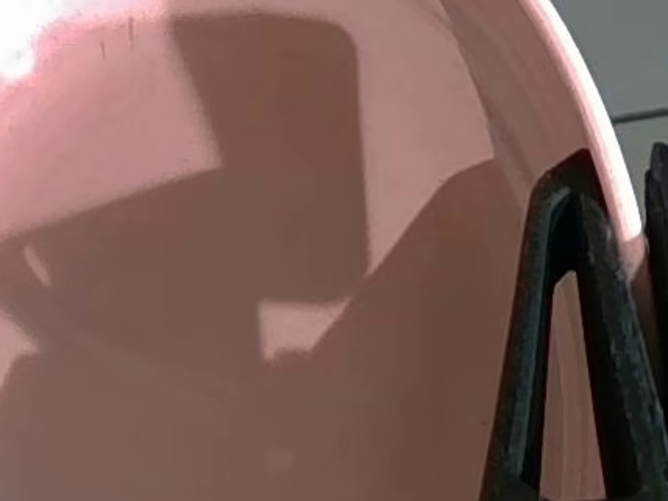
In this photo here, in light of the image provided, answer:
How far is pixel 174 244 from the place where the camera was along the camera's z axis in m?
0.201

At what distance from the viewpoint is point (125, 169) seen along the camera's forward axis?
205 millimetres

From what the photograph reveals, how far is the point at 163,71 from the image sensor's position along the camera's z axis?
0.199 metres

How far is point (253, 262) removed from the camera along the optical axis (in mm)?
195

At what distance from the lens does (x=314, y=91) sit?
0.607 feet

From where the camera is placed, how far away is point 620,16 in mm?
390

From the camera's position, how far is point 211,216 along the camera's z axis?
19.8 centimetres

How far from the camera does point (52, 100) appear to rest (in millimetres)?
208

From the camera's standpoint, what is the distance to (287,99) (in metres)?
0.188
